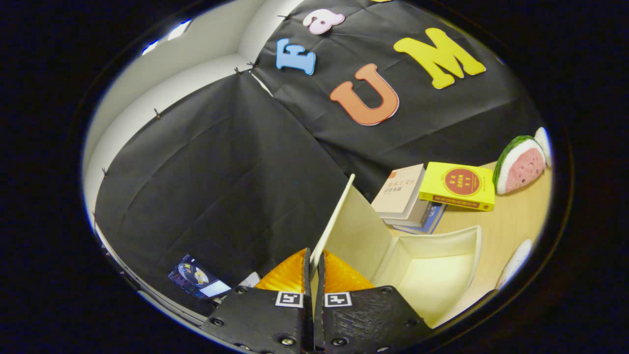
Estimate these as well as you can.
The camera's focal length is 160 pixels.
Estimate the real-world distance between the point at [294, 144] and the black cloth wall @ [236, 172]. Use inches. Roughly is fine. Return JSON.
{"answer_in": 15}

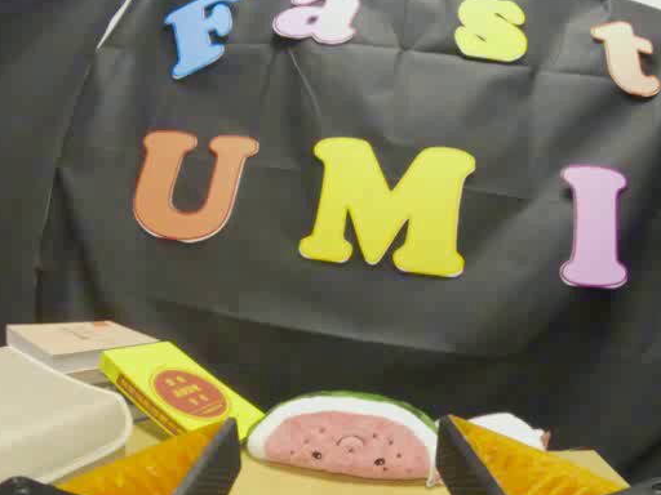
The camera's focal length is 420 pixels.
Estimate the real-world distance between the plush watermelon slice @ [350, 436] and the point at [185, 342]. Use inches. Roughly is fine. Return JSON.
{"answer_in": 21}

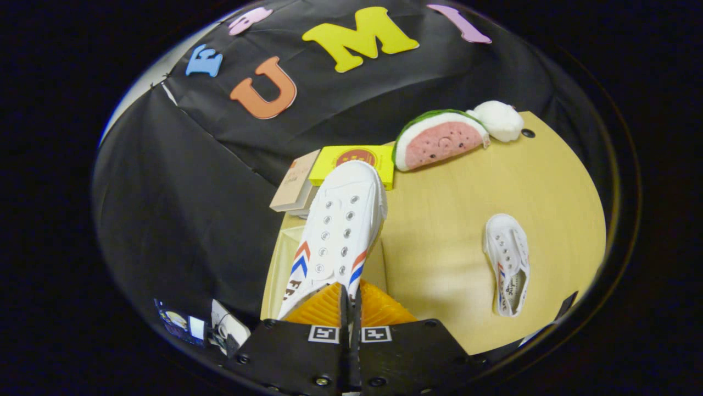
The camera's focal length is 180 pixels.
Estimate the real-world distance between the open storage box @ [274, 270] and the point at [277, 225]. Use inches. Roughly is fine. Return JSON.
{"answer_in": 29}

